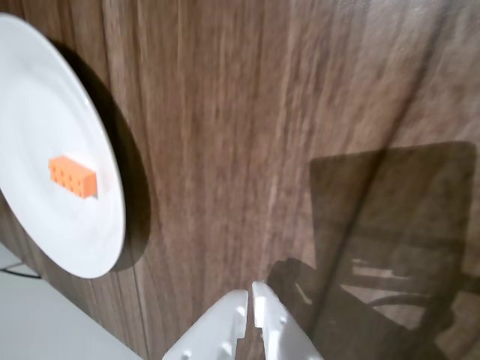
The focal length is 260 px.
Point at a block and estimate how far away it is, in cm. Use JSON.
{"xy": [73, 176], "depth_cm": 17.8}
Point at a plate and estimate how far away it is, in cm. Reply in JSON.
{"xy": [45, 90], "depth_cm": 18.7}
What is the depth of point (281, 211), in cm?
12.2
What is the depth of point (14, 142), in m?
0.234
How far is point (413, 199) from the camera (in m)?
0.092
